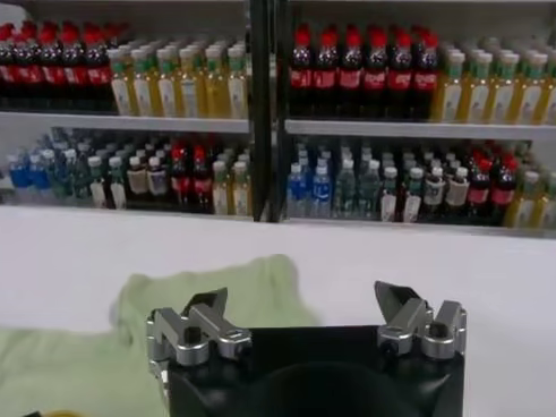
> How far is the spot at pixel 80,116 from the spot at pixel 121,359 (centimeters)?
109.1 centimeters.
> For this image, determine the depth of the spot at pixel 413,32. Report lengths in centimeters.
115.3 centimeters.
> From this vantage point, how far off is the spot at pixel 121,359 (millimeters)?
300 millimeters.
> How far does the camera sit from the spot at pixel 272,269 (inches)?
15.5 inches.
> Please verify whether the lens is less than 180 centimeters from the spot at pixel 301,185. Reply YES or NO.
YES.
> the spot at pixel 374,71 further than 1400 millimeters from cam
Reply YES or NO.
NO.
